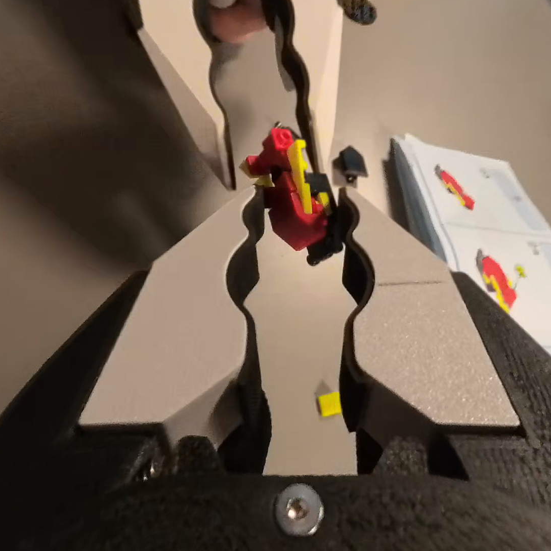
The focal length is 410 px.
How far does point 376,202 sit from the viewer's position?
233 millimetres

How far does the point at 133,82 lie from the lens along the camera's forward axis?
20.9 cm

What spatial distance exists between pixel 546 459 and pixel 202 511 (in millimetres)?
48

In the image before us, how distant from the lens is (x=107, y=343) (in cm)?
8.2

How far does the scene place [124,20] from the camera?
221 mm

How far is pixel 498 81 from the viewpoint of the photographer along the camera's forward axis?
0.325 metres

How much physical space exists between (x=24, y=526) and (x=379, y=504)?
0.149ft

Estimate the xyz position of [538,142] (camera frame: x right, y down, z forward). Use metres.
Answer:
(0.217, -0.111, 0.309)

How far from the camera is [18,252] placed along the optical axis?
166 mm

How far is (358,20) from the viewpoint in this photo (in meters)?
0.290

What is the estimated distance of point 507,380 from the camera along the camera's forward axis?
70mm

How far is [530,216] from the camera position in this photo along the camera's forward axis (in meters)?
0.253

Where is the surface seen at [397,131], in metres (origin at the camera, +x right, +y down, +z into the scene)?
(0.084, -0.100, 0.261)

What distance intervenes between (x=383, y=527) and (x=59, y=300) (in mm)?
149

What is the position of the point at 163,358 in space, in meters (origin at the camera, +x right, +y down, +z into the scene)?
(-0.020, 0.014, 0.078)
